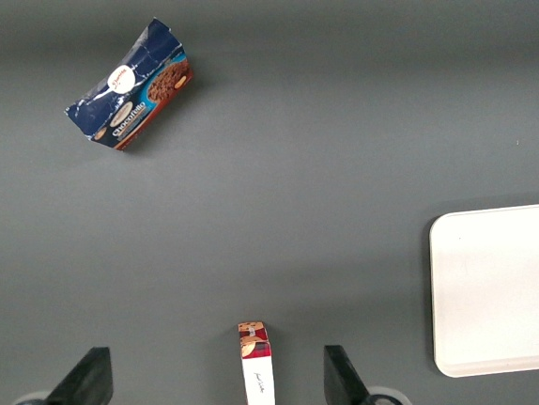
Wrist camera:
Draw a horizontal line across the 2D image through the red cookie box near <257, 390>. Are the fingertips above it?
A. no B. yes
B
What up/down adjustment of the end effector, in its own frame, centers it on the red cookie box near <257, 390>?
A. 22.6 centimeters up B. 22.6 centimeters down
B
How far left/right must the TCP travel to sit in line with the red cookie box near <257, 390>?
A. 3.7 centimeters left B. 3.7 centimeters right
B
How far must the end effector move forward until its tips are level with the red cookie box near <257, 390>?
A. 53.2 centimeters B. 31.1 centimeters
B
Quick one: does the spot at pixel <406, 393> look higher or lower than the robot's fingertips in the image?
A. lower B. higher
A
